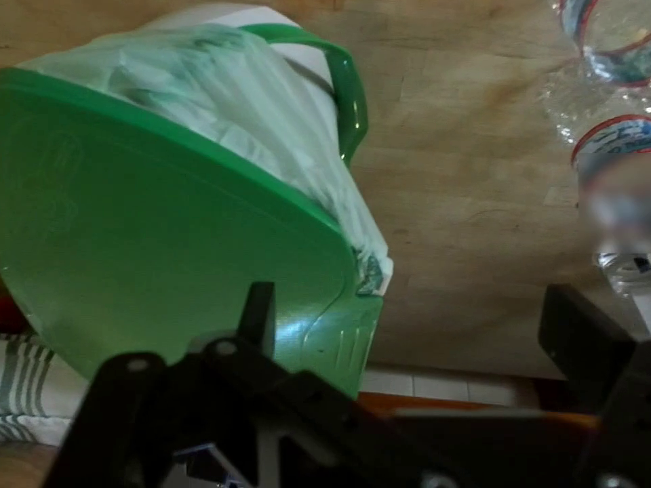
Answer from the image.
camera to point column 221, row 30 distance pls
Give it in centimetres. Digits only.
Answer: 22.7
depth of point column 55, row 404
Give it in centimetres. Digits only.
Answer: 50.0
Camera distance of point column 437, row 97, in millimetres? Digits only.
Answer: 422
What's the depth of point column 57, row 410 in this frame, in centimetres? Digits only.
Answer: 50.2
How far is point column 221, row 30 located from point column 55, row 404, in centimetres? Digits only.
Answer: 44.1
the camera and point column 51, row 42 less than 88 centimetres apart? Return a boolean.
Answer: true
